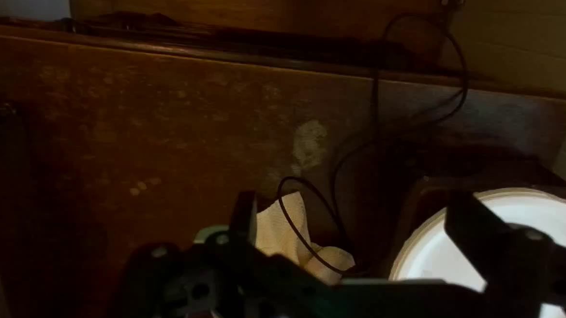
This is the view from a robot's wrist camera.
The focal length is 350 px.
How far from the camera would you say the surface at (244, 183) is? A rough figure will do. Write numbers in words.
fifty-six centimetres

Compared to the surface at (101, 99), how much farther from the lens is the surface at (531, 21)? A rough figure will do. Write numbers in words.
twenty-eight centimetres

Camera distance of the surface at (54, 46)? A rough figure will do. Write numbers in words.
forty-eight centimetres

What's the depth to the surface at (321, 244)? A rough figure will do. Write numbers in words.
sixty-one centimetres

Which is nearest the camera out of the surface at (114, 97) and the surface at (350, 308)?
the surface at (350, 308)

